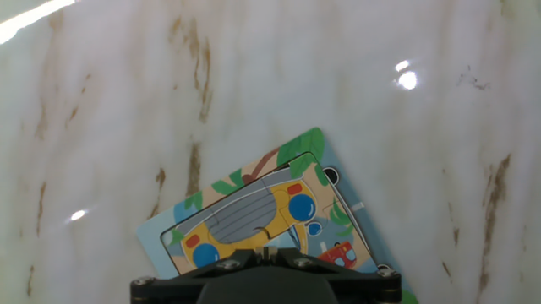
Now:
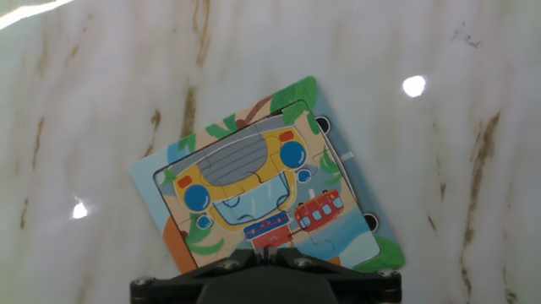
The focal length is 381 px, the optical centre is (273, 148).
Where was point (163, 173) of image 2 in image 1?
[170, 233]
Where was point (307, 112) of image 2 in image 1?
[314, 164]
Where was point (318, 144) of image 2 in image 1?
[327, 196]
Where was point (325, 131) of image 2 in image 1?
[334, 182]
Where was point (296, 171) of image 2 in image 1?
[306, 225]
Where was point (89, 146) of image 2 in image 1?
[93, 209]
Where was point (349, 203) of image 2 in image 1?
[362, 255]
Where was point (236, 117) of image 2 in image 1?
[242, 172]
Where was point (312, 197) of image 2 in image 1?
[324, 250]
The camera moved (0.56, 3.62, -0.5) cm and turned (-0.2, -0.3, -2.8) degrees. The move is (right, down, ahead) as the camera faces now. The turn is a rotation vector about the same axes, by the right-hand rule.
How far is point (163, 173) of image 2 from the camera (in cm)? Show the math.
Match in image 1: (170, 233)
Lens distortion: small
With the camera's turn undone = (170, 233) rotated by (0.2, 0.3, 2.8) degrees = (168, 226)
Disparity in y = 226 − 173 = 53 px
Pixels from centre = 226 − 148 = 78 px
Depth = (focal length × move down − pixels from centre × move ahead) ÷ disparity = (381 × 3.62 − 78 × (-0.5)) ÷ 53 = (1379.22 − (-39)) ÷ 53 = 1418.22 ÷ 53 = 26.8 cm
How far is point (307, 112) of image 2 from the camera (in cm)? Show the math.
Match in image 1: (314, 164)
Lens distortion: small
With the camera's turn undone = (314, 164) rotated by (0.2, 0.3, 2.8) degrees = (315, 165)
Disparity in y = 165 − 112 = 53 px
Pixels from centre = 165 − 148 = 17 px
Depth = (focal length × move down − pixels from centre × move ahead) ÷ disparity = (381 × 3.62 − 17 × (-0.5)) ÷ 53 = (1379.22 − (-8.5)) ÷ 53 = 1387.72 ÷ 53 = 26.2 cm
